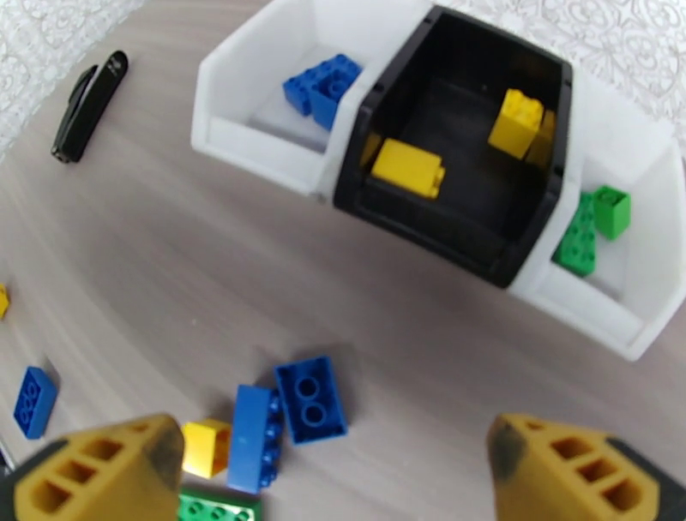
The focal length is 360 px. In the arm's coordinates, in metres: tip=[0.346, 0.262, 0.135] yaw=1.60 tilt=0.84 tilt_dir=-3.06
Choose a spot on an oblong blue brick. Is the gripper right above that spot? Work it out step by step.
Oblong blue brick: pixel (255, 437)
Going straight down, the gripper lands at: (358, 414)
Error right in the picture ≈ -0.055 m
Error up in the picture ≈ -0.012 m
Picture right, in the arm's axes = (cos(yaw), sin(yaw)) = (cos(1.60), sin(1.60)) = (-0.029, 1.000)
Picture up, in the arm's axes = (-sin(yaw), cos(yaw)) = (-1.000, -0.029)
Move = error right × picture right + error up × picture up = -0.055 × (-0.029, 1.000) + (-0.012) × (-1.000, -0.029) = (0.014, -0.055) m
Target = tip + move = (0.346, 0.262) + (0.014, -0.055) = (0.360, 0.207) m
Length of the move = √(0.014² + (-0.055)²) = 0.057 m
Lined up (within 0.02 m)? 0.057 ≥ 0.02, so no
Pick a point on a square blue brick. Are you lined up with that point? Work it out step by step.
Square blue brick: pixel (311, 400)
Going straight down, the gripper lands at: (358, 414)
Error right in the picture ≈ -0.026 m
Error up in the picture ≈ 0.010 m
Picture right, in the arm's axes = (cos(yaw), sin(yaw)) = (cos(1.60), sin(1.60)) = (-0.029, 1.000)
Picture up, in the arm's axes = (-sin(yaw), cos(yaw)) = (-1.000, -0.029)
Move = error right × picture right + error up × picture up = -0.026 × (-0.029, 1.000) + 0.010 × (-1.000, -0.029) = (-0.009, -0.026) m
Target = tip + move = (0.346, 0.262) + (-0.009, -0.026) = (0.337, 0.236) m
Length of the move = √((-0.009)² + (-0.026)²) = 0.028 m
Lined up (within 0.02 m)? 0.028 ≥ 0.02, so no
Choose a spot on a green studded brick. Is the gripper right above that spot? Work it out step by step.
Green studded brick: pixel (218, 506)
Going straight down, the gripper lands at: (358, 414)
Error right in the picture ≈ -0.087 m
Error up in the picture ≈ -0.065 m
Picture right, in the arm's axes = (cos(yaw), sin(yaw)) = (cos(1.60), sin(1.60)) = (-0.029, 1.000)
Picture up, in the arm's axes = (-sin(yaw), cos(yaw)) = (-1.000, -0.029)
Move = error right × picture right + error up × picture up = -0.087 × (-0.029, 1.000) + (-0.065) × (-1.000, -0.029) = (0.068, -0.085) m
Target = tip + move = (0.346, 0.262) + (0.068, -0.085) = (0.414, 0.177) m
Length of the move = √(0.068² + (-0.085)²) = 0.109 m
Lined up (within 0.02 m)? 0.109 ≥ 0.02, so no
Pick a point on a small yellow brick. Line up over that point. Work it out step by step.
Small yellow brick: pixel (205, 448)
Going straight down, the gripper lands at: (358, 414)
Error right in the picture ≈ -0.087 m
Error up in the picture ≈ -0.022 m
Picture right, in the arm's axes = (cos(yaw), sin(yaw)) = (cos(1.60), sin(1.60)) = (-0.029, 1.000)
Picture up, in the arm's axes = (-sin(yaw), cos(yaw)) = (-1.000, -0.029)
Move = error right × picture right + error up × picture up = -0.087 × (-0.029, 1.000) + (-0.022) × (-1.000, -0.029) = (0.025, -0.086) m
Target = tip + move = (0.346, 0.262) + (0.025, -0.086) = (0.371, 0.176) m
Length of the move = √(0.025² + (-0.086)²) = 0.090 m
Already lined up (within 0.02 m)? 0.090 ≥ 0.02, so no
